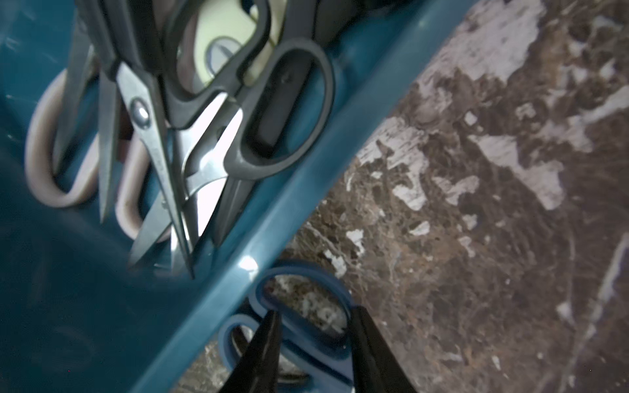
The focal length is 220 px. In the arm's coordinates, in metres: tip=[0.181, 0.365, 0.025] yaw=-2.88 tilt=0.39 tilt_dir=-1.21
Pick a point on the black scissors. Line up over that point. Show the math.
Black scissors: pixel (234, 159)
Where the gripper would land: (314, 304)
Offset right in the image ~ -0.028 m
Offset up in the image ~ 0.065 m
Image right, in the arm's axes = (cos(yaw), sin(yaw)) = (cos(-2.88), sin(-2.88)) = (-0.966, -0.259)
Image up, in the arm's axes = (-sin(yaw), cos(yaw)) = (0.259, -0.966)
Move = offset right * image right + offset up * image up = -0.028 * (-0.966, -0.259) + 0.065 * (0.259, -0.966) = (0.044, -0.056) m
Target = tip + move = (0.181, 0.365) + (0.044, -0.056) = (0.225, 0.309) m
Distance to move = sqrt(0.044**2 + (-0.056)**2) = 0.071 m
Lined up before moving (within 0.02 m)? 0.071 >= 0.02, so no
